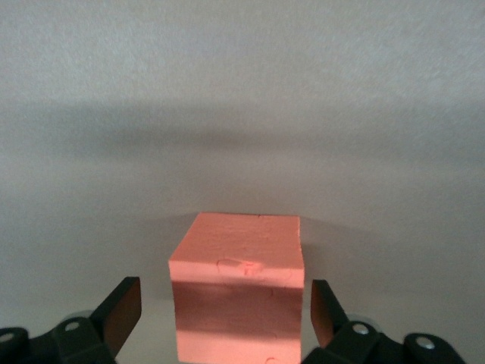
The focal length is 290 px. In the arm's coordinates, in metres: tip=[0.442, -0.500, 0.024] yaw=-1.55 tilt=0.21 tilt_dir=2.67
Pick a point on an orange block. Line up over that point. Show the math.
Orange block: pixel (236, 293)
Spot straight below the gripper: (226, 296)
Gap right in the image ≈ 0.011 m
Gap up in the image ≈ 0.025 m
Image right, in the arm's axes = (cos(yaw), sin(yaw)) = (cos(-1.55), sin(-1.55)) = (0.021, -1.000)
Image up, in the arm's axes = (-sin(yaw), cos(yaw)) = (1.000, 0.021)
Move = gap right * image right + gap up * image up = 0.011 * (0.021, -1.000) + 0.025 * (1.000, 0.021) = (0.025, -0.010) m
Target = tip + move = (0.442, -0.500) + (0.025, -0.010) = (0.467, -0.510) m
Distance to move = sqrt(0.025^2 + (-0.010)^2) = 0.027 m
Lined up already (within 0.02 m)? 0.027 >= 0.02, so no
